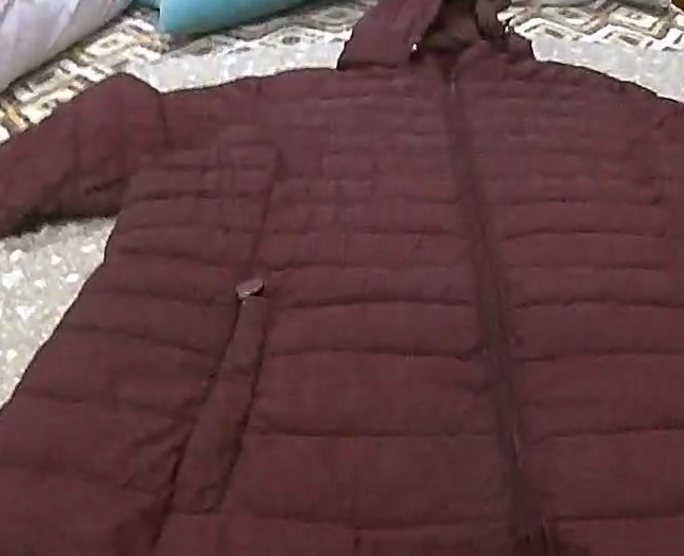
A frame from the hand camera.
<question>How far into the scene is the surface at (563,392), counting from the camera?</question>
<answer>approximately 28.7 cm</answer>
<question>Quick one: depth of the surface at (245,176)?</question>
<answer>approximately 46.1 cm</answer>
<question>I want the one farther from the camera, the surface at (303,239) or the surface at (181,392).</question>
<answer>the surface at (303,239)</answer>
